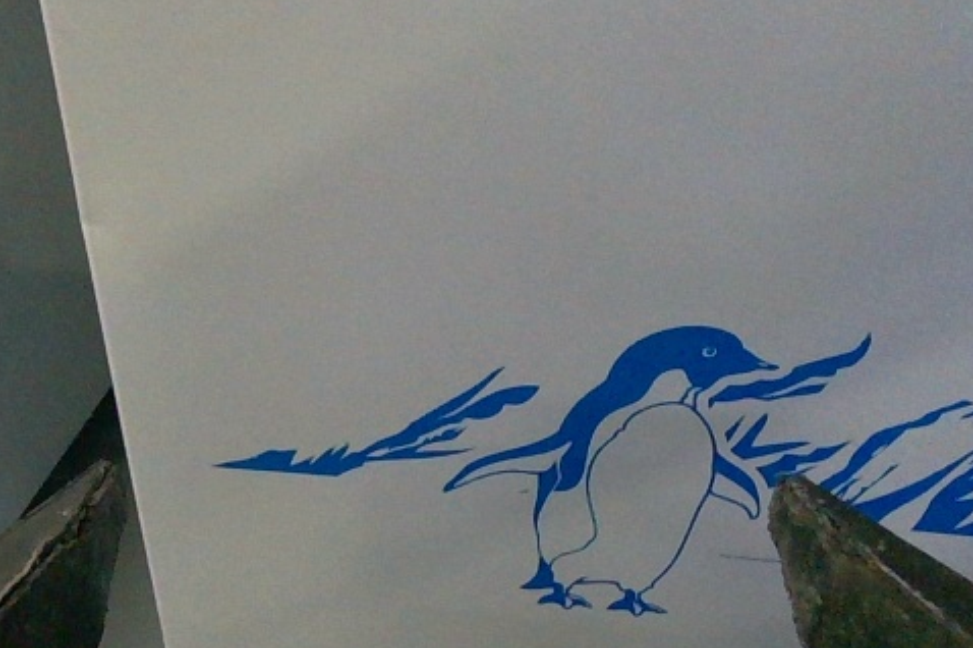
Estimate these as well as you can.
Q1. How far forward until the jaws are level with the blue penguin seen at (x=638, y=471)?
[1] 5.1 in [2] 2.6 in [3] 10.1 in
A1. 1

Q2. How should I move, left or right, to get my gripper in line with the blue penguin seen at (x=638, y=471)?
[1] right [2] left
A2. 1

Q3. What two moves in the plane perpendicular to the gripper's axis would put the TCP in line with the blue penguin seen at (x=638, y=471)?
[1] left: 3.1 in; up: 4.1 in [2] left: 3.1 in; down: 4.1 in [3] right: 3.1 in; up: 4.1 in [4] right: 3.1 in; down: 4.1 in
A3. 4

